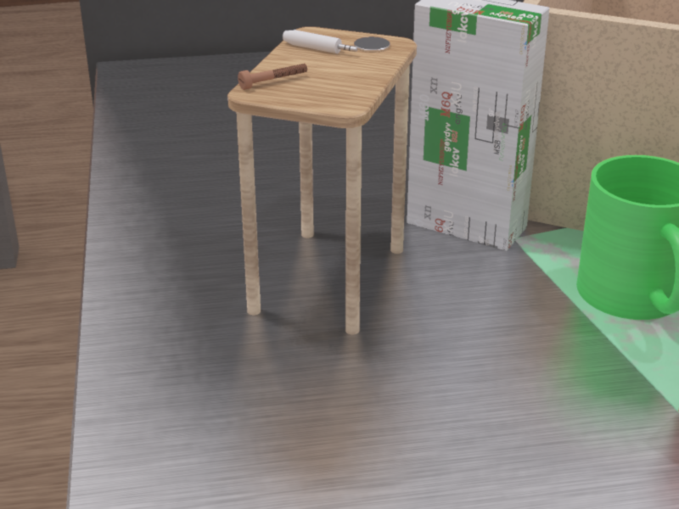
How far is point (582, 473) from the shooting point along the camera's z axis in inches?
24.66

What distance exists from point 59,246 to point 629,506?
2151 mm

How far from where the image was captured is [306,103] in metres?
0.66

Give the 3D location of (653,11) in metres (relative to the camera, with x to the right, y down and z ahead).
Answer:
(0.286, -0.221, 0.999)

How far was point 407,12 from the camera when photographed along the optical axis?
46.82 inches

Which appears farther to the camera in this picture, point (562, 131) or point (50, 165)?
point (50, 165)

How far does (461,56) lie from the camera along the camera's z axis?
772mm

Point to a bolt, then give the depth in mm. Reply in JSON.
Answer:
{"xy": [268, 75], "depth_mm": 682}

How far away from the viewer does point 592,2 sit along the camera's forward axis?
1017 mm

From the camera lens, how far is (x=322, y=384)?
695 mm

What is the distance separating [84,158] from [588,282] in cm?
239.1

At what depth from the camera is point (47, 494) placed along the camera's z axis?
6.214 ft

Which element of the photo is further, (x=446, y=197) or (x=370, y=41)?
(x=446, y=197)

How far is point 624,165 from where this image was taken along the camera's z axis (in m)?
0.77

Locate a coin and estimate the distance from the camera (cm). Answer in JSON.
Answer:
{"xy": [372, 44], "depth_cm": 74.0}

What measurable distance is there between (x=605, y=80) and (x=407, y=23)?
444mm

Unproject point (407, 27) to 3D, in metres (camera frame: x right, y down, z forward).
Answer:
(0.075, -0.248, 1.199)

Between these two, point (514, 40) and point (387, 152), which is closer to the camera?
point (514, 40)

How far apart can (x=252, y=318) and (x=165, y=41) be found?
0.50 metres
